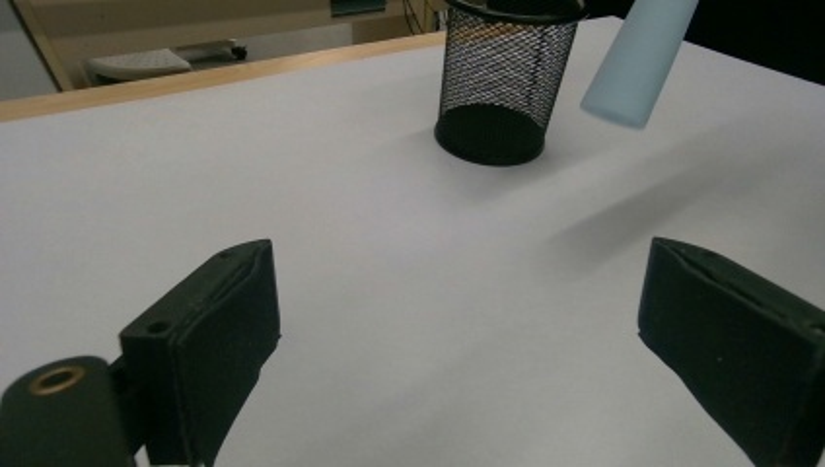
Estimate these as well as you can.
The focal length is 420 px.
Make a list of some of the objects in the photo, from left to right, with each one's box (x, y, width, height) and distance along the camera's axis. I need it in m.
1. black mesh pencil cup: [436, 0, 150, 165], 0.248 m
2. light blue cylinder: [582, 0, 117, 128], 0.201 m

